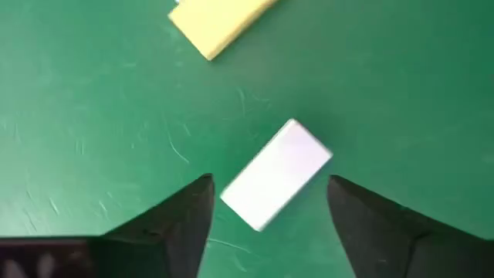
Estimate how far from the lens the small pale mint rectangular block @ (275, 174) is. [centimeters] 13.6
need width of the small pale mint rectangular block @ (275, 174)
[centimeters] 3.0
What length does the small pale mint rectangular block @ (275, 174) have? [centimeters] 6.0
